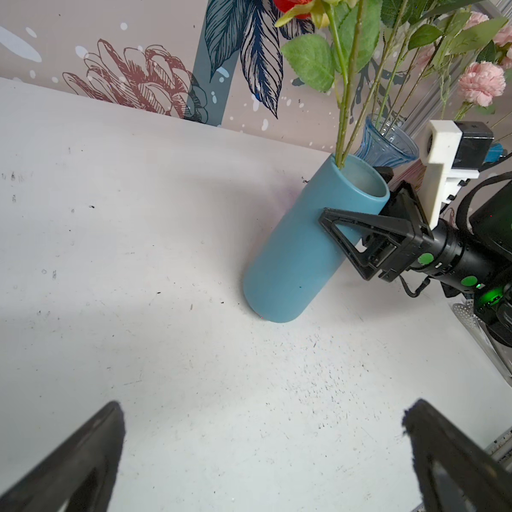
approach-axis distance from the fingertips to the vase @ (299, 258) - 22.8cm.
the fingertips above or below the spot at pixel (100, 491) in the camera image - Above.
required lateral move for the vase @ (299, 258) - Right.
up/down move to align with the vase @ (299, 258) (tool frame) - Down 6.8cm.
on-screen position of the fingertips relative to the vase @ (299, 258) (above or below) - Below.
